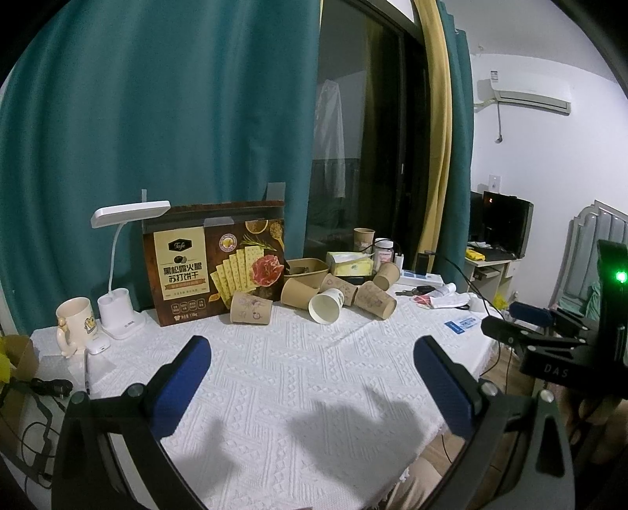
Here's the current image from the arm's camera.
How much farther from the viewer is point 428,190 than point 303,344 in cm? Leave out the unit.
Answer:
59.5
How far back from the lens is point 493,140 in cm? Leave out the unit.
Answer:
150.7
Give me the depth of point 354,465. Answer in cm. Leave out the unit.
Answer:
22.1
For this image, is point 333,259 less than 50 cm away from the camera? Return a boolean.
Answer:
False
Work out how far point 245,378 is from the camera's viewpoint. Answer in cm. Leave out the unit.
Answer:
36.1
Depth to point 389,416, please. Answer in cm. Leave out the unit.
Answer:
29.5
